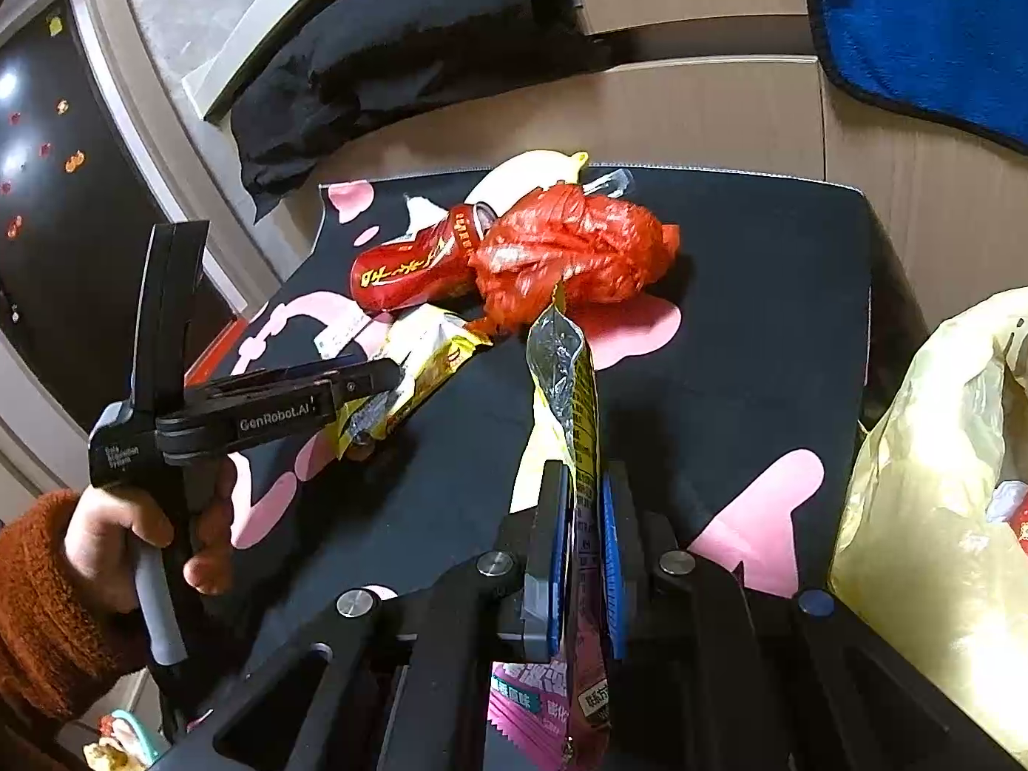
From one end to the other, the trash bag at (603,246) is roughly 9.4 centimetres.
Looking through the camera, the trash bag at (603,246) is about 20.6 centimetres away.
